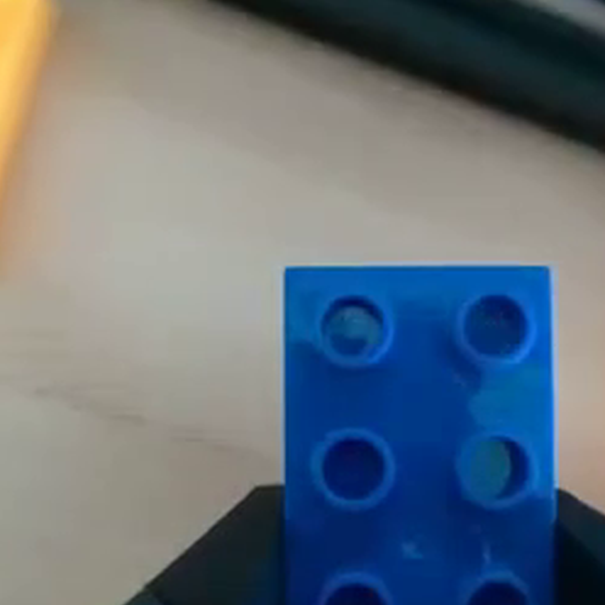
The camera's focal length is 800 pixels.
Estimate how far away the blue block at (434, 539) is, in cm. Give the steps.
True size: about 3.1 cm
Endpoints: (286, 539), (552, 539)
Size in the image = 552 - 286 = 266 px
Depth = focal length * true size / size in the image = 800 * 3.1 / 266 = 9.3 cm
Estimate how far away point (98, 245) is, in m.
0.18
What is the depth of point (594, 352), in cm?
20.0
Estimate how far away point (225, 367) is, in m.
0.18
